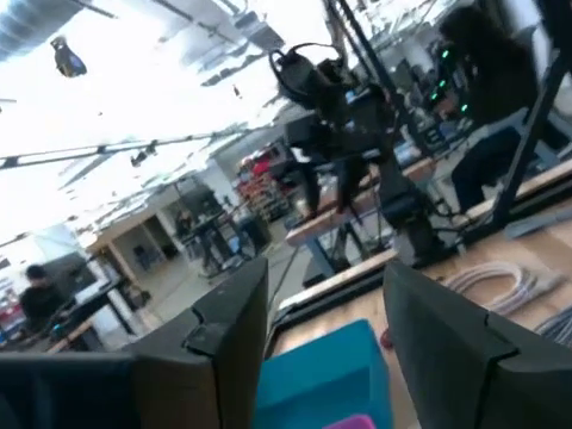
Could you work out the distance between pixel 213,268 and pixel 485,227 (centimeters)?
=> 500 centimeters
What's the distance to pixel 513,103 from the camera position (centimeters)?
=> 224 centimeters
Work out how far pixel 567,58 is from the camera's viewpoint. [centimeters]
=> 66 centimeters
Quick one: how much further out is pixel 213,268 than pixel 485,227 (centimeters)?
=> 474 centimeters
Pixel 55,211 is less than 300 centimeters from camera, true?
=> No
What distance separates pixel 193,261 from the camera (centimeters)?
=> 549 centimeters
